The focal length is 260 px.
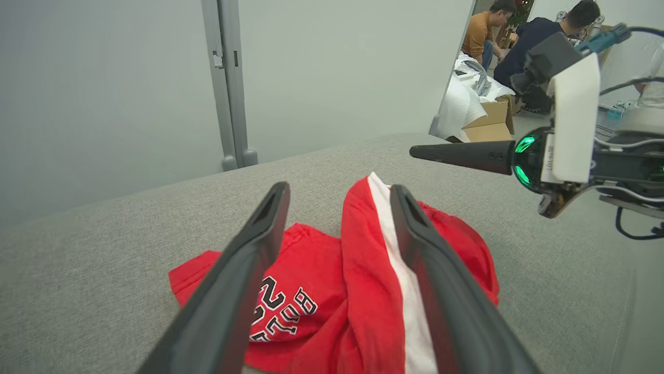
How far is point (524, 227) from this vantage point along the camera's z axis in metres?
0.323

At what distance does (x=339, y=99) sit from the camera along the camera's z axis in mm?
842

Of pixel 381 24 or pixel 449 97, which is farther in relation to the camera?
pixel 449 97

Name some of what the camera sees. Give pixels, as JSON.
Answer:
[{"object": "garment", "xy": [363, 291]}]

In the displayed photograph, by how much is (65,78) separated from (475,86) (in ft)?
4.583

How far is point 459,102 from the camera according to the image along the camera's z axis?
3.547 feet

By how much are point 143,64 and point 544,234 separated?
0.720 metres

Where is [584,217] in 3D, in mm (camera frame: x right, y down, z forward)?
(386, 57, 366)

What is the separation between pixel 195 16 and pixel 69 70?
0.243 m

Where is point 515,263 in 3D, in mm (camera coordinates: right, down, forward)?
(203, 92, 271)

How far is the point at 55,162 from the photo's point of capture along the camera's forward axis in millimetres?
427

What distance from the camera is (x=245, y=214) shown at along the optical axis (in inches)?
11.34

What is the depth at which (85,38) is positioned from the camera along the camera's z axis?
1.279 ft

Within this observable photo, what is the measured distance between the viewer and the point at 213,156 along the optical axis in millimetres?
671

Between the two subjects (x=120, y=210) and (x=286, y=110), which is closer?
(x=120, y=210)

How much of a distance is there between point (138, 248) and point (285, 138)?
0.603 metres

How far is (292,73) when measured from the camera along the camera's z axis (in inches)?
27.76

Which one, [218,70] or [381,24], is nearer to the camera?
[218,70]
